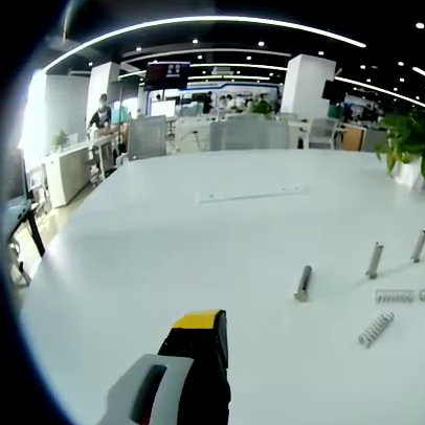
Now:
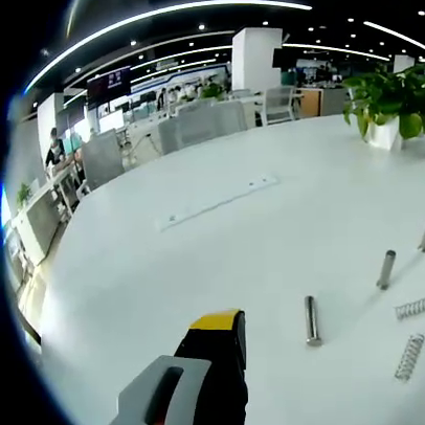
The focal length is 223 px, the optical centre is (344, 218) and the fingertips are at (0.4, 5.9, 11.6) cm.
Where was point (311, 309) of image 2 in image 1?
[307, 274]
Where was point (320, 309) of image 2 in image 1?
[314, 278]
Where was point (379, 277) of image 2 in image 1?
[368, 268]
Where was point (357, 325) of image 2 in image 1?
[340, 295]
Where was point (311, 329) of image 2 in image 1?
[303, 286]
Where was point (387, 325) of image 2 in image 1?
[366, 301]
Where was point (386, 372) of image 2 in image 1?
[352, 334]
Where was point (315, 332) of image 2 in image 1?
[305, 290]
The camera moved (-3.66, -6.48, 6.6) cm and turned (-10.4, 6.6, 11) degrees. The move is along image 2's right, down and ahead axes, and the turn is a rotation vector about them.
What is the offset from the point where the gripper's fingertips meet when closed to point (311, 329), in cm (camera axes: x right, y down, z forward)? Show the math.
Match in image 1: (303, 286)
Lens distortion: too large to triangulate
Depth ≈ 20.9 cm
Right of the camera ≈ -3.4 cm
Down from the camera ≈ 11.5 cm
From the fingertips = (right, down, depth) − fingertips = (-3.4, 11.5, 20.9) − (0.4, 5.9, 11.6) = (-3.8, 5.6, 9.3) cm
Between the fingers? no
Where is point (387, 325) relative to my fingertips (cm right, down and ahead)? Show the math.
Match in image 1: (366, 301)
Lens distortion: too large to triangulate
Depth ≈ 22.2 cm
Right of the camera ≈ 4.8 cm
Down from the camera ≈ 11.7 cm
From the fingertips = (right, down, depth) − fingertips = (4.8, 11.7, 22.2) − (0.4, 5.9, 11.6) = (4.4, 5.8, 10.6) cm
Between the fingers? no
